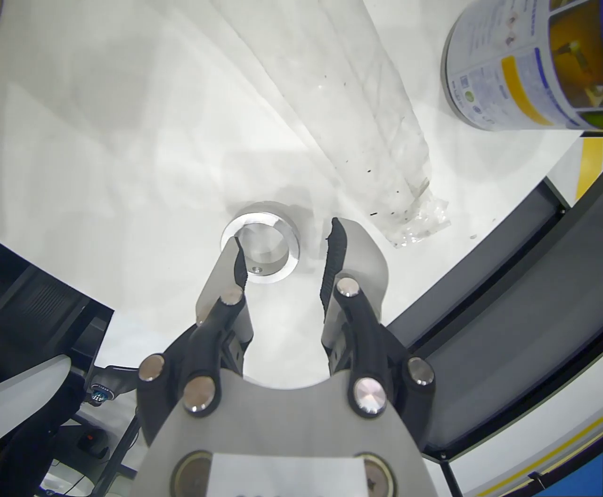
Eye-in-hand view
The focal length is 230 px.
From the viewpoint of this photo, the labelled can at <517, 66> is 66 millimetres away.
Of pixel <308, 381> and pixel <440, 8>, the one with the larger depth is pixel <308, 381>.
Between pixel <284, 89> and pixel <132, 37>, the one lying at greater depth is pixel <132, 37>.
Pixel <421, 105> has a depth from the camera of 113 millimetres.
